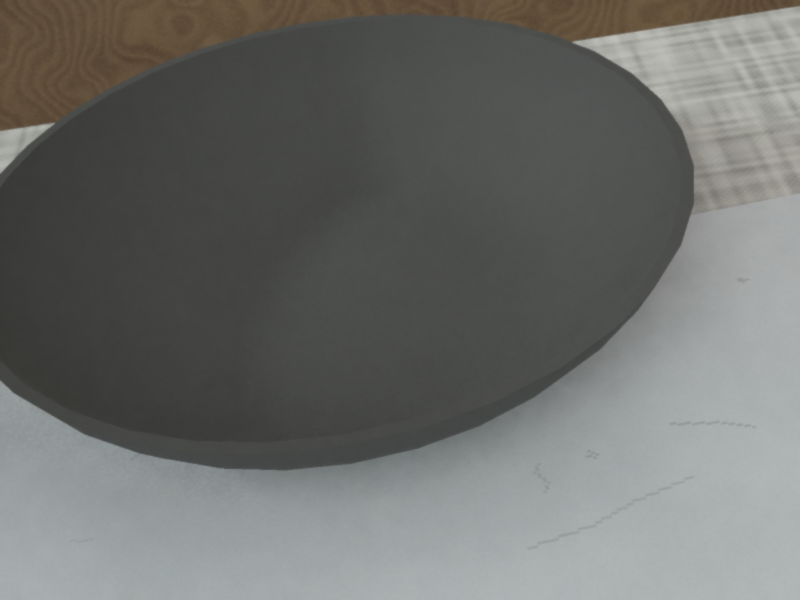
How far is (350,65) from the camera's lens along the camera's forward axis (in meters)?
0.390

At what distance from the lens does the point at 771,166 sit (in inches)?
14.57

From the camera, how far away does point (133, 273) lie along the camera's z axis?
14.00 inches

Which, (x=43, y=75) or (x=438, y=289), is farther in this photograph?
(x=43, y=75)

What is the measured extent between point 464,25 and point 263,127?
63mm

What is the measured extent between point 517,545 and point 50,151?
16.6 cm

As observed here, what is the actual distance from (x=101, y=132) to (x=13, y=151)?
0.231ft

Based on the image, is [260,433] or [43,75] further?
[43,75]

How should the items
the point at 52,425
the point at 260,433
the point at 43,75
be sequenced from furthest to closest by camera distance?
1. the point at 43,75
2. the point at 52,425
3. the point at 260,433

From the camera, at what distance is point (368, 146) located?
38.5cm

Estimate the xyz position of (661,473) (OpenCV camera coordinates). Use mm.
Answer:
(55, 36, 289)

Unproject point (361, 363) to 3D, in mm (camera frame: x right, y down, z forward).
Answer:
(-9, 15, 323)

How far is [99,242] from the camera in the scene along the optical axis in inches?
14.08

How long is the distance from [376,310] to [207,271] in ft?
0.166

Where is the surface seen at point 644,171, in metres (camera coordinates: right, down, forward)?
(0.059, -0.031, 0.330)

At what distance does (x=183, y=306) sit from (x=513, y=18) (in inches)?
17.55

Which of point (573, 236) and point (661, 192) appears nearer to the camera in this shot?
point (661, 192)

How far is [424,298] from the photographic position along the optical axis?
33.8cm

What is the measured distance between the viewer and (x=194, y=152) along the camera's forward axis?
1.253ft

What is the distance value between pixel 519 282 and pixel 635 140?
0.147 ft

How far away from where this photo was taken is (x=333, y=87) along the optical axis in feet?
1.281

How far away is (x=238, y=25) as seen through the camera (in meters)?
0.740

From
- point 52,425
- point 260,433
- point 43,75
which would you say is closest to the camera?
point 260,433
